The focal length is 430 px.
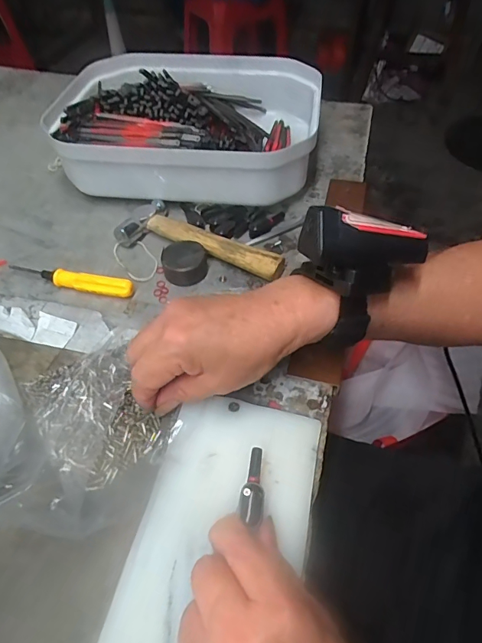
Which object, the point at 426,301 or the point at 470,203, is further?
the point at 470,203

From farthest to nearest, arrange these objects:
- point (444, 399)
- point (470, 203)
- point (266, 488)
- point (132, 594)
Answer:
point (470, 203)
point (444, 399)
point (266, 488)
point (132, 594)

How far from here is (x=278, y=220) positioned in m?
0.429

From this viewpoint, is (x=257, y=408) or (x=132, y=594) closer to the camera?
(x=132, y=594)

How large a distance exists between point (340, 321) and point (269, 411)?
77 millimetres

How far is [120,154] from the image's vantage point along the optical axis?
39.6 centimetres

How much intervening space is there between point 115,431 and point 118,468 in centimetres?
2.4

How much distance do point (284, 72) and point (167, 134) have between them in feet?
0.632

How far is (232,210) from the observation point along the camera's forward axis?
0.433 metres

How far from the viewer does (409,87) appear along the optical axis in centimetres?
210.1

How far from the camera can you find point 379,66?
2.001 meters

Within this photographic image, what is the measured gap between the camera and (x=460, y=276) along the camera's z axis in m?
0.277

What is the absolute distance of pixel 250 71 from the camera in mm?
528

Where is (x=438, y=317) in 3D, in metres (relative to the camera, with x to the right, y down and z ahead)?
(0.128, -0.003, 0.281)

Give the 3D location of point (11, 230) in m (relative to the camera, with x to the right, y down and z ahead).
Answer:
(-0.231, -0.092, 0.436)

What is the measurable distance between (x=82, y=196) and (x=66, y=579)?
1.181 feet

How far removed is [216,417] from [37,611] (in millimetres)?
141

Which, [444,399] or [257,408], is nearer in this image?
[257,408]

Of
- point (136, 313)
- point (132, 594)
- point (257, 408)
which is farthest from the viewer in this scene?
point (136, 313)

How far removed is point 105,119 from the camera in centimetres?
45.6

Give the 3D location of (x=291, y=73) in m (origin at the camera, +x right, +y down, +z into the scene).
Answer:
(0.059, -0.294, 0.513)

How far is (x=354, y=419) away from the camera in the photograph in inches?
34.61

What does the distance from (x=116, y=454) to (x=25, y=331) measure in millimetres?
142
